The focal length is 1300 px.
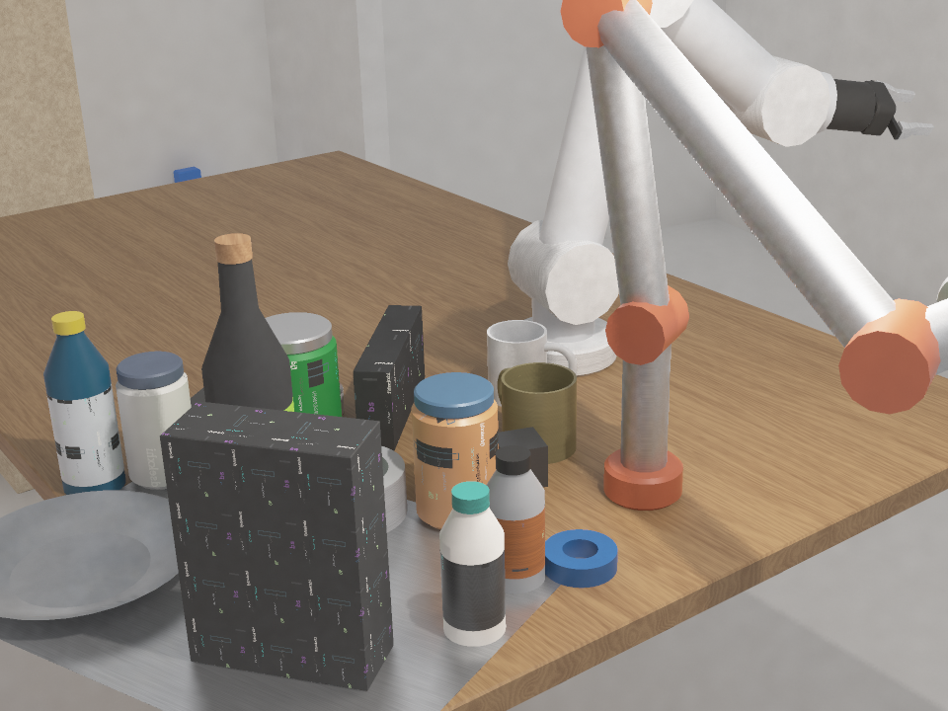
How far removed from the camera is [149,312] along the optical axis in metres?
1.76

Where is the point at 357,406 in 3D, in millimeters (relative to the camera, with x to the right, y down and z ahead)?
(-122, 53, 1359)

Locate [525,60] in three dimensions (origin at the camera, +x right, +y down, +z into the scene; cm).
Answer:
(17.8, -101.0, 444.3)

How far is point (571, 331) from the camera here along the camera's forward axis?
153.5cm

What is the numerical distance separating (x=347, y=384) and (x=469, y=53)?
299.8cm

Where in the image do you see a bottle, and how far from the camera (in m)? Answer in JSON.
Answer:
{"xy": [472, 569], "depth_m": 1.027}

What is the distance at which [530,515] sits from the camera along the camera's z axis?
1098 millimetres

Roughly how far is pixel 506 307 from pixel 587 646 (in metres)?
0.75

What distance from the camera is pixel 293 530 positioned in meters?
0.97

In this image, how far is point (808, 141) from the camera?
447.4 centimetres

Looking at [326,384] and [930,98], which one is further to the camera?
[930,98]

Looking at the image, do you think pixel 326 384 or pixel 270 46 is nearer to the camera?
pixel 326 384

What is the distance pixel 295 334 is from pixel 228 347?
0.672 feet

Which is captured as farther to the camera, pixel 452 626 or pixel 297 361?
pixel 297 361

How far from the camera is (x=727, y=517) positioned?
1.23 m

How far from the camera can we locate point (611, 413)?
144.4 centimetres

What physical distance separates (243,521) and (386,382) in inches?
15.31

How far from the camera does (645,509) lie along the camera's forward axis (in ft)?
4.08
